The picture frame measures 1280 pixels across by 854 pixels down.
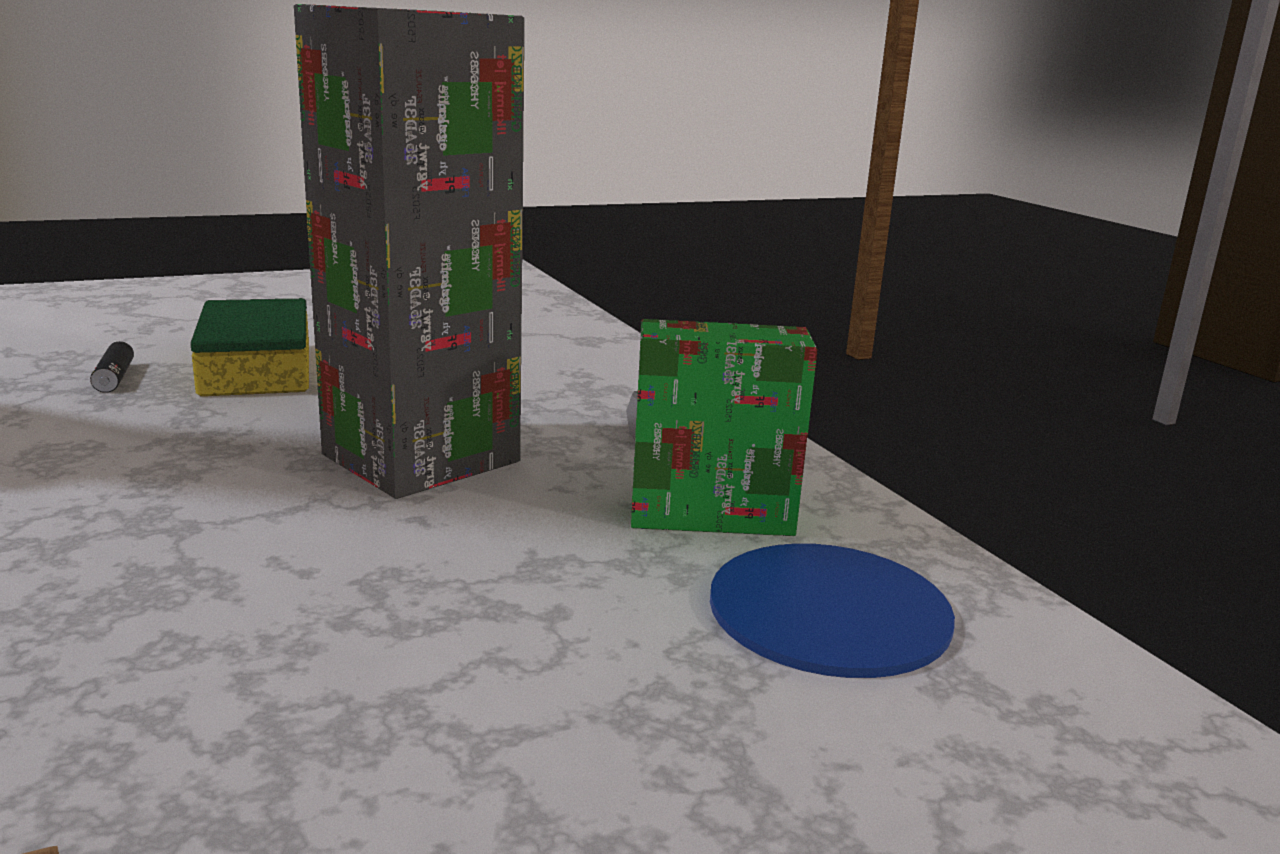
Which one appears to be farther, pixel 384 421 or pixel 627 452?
pixel 627 452

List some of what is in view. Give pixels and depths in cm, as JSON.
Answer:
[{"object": "battery", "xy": [112, 367], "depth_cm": 57.5}, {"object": "sponge", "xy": [251, 347], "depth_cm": 57.4}]

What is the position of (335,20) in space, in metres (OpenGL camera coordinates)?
(-0.120, 0.160, -0.418)

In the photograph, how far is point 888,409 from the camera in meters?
2.570

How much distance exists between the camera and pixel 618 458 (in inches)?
20.70

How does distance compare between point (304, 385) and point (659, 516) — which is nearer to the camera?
point (659, 516)

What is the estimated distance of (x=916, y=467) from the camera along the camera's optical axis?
2237mm

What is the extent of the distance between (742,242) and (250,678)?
4.209m

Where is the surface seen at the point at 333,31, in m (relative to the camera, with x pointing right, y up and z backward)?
(-0.121, 0.157, -0.421)

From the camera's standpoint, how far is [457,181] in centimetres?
44.3

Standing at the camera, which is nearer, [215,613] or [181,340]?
[215,613]

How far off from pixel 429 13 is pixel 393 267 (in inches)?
3.91

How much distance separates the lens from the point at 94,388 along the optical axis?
1.881 feet

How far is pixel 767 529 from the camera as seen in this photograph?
1.487ft

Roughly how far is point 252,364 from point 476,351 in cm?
17.0

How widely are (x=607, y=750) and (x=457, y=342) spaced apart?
8.40 inches

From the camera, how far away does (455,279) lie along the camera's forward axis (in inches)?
17.99

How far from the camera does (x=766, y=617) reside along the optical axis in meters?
0.384
